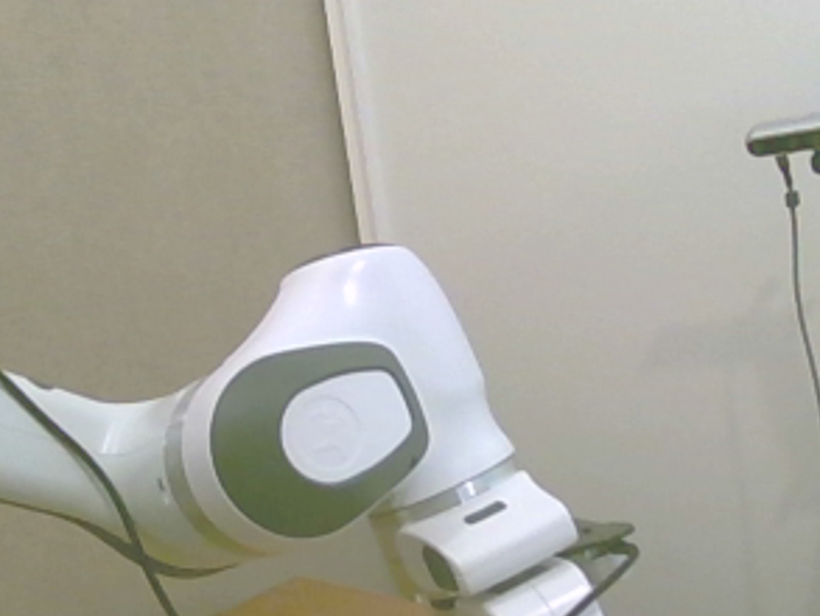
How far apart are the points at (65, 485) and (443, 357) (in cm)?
19.7
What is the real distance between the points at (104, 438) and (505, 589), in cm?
21.9
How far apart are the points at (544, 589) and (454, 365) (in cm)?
12.5
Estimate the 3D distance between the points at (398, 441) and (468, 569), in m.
0.07
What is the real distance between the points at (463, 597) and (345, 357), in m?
0.13
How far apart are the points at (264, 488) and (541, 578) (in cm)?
13.6
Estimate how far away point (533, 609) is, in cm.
51.3
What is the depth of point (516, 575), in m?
0.53
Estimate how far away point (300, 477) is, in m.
0.49
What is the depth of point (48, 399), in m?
0.55
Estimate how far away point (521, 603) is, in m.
0.51
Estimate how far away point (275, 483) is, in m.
0.48
